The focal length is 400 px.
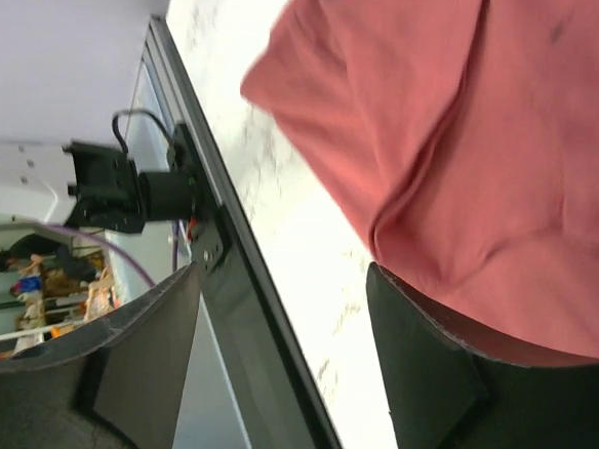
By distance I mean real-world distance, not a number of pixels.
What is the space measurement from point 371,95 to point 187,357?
0.176 meters

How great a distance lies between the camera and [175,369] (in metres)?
0.117

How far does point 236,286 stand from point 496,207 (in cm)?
28.8

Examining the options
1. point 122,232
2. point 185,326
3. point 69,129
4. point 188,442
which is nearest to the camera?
point 185,326

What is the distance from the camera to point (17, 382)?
1.95 inches

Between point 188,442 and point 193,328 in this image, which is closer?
point 193,328

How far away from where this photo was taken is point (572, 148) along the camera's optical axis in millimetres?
168

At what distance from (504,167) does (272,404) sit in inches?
11.74

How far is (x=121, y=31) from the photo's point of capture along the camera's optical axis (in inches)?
23.73

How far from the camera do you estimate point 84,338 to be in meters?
0.081

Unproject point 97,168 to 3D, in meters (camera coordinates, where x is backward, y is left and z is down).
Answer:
(-0.394, 0.202, -0.056)

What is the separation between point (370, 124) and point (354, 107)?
0.91 inches

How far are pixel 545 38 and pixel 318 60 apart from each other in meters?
0.137

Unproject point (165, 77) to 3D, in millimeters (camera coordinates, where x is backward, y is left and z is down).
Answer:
(-559, 190, -209)

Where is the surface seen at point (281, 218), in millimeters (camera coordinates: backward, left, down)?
(-350, 16, -5)

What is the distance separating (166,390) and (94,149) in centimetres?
35.9

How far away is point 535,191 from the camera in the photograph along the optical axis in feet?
0.592

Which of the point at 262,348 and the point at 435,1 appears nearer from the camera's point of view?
the point at 435,1

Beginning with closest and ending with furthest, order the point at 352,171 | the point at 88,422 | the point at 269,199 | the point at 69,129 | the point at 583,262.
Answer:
the point at 88,422 → the point at 583,262 → the point at 352,171 → the point at 269,199 → the point at 69,129

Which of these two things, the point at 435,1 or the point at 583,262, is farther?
the point at 435,1

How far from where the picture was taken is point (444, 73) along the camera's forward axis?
201mm

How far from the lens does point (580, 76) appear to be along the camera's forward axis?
0.164m

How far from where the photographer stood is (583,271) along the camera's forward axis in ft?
0.551
